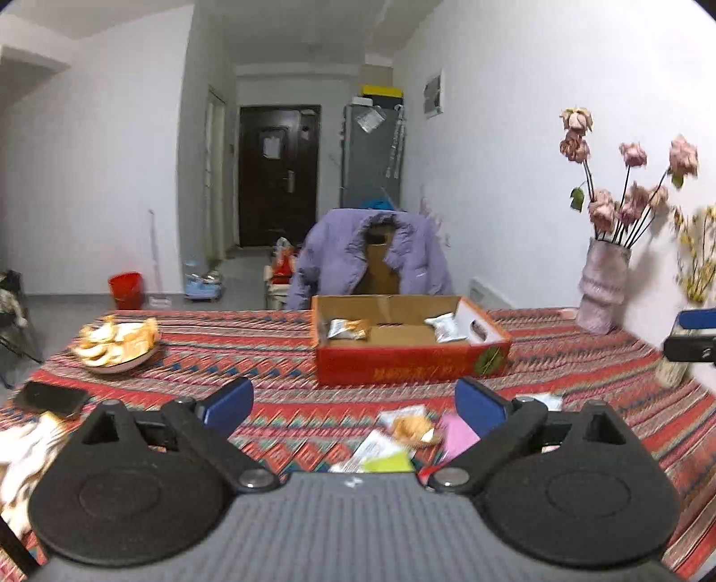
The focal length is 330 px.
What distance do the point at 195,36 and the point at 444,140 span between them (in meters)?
2.402

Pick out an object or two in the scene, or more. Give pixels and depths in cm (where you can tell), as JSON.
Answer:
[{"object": "orange snack packet", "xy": [348, 329], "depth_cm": 65.7}, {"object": "black phone", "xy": [51, 398]}, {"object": "purple jacket", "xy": [339, 250], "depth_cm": 134.8}, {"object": "white snack packet", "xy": [445, 326], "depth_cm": 68.8}, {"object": "red cardboard box", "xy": [407, 364], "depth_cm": 50.8}]

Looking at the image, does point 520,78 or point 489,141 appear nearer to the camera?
point 520,78

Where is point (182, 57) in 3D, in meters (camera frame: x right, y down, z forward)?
(-1.440, -2.007, 1.962)

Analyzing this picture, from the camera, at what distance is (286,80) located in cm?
397.9

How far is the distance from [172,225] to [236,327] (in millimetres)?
2320

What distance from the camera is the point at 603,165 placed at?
765 mm

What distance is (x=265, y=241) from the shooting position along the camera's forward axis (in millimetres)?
4856

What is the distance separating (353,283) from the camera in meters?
1.355

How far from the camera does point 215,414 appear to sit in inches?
4.06

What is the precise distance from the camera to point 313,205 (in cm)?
477.9

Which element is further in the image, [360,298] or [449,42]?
[449,42]

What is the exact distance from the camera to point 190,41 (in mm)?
1979

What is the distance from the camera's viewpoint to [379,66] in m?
3.155

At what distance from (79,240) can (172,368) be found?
2991 millimetres

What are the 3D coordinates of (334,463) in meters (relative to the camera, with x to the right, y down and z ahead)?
(-0.025, 0.194, 0.360)

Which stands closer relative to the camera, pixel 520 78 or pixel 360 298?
pixel 360 298

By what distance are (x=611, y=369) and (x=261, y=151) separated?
4834mm
